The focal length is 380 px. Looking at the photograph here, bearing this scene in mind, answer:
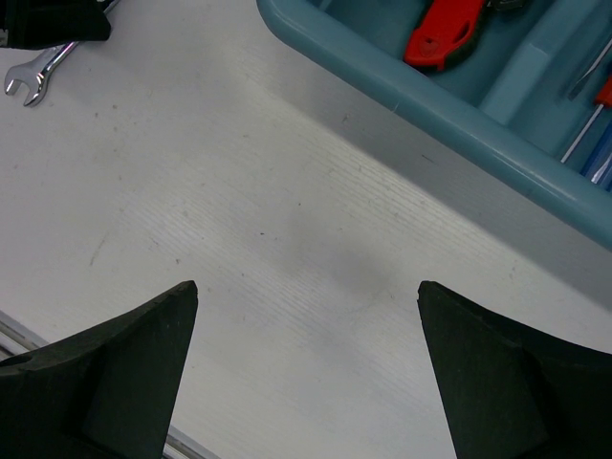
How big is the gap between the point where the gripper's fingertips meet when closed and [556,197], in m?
0.12

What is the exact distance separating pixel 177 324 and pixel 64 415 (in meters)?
0.06

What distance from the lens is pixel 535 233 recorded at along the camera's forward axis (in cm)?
25.1

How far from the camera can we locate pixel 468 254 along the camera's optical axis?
0.26 metres

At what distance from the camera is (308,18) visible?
16.8 centimetres

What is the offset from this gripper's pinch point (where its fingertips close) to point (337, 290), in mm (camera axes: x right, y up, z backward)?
(21, -18, -118)

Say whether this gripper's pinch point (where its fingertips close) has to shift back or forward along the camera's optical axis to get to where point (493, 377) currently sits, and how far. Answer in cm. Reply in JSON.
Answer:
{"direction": "back", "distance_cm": 5.9}

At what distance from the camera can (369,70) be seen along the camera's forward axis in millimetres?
167

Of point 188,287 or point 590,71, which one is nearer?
point 188,287

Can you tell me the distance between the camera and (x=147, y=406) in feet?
0.34

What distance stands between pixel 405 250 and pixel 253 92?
0.501ft

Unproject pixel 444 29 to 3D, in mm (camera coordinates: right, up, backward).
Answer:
(81, 123, -225)

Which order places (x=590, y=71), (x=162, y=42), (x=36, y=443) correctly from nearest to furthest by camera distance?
(x=36, y=443)
(x=590, y=71)
(x=162, y=42)

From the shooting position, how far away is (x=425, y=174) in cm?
25.5

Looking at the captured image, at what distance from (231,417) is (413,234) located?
0.624 ft

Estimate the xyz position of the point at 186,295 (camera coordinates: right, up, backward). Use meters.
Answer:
(-0.046, -0.023, -0.138)

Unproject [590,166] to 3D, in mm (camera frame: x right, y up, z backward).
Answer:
(174, 41, -231)

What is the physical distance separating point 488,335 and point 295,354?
19.9 cm

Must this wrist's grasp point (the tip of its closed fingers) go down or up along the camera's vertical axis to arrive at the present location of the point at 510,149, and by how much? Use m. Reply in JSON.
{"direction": "up", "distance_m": 0.060}

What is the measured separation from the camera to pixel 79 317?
28.7 cm

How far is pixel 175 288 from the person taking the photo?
0.444ft

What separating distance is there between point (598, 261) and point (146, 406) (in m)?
0.28

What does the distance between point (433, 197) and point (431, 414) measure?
6.06 inches

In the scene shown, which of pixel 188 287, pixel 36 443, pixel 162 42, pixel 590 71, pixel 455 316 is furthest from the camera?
pixel 162 42

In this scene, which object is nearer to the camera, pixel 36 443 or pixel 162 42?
pixel 36 443

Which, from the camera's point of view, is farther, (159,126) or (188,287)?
(159,126)

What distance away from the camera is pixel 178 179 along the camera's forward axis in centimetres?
27.2
